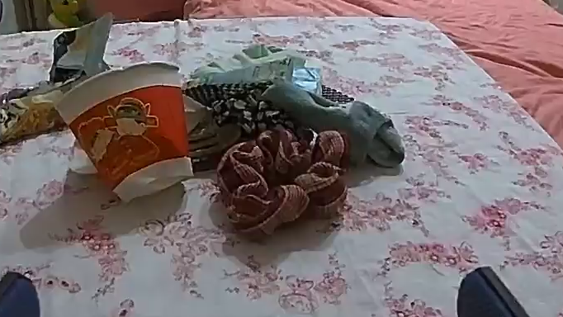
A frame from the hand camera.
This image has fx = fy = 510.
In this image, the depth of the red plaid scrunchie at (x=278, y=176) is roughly 13.4 in.
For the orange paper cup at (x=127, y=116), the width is 2.9 in.
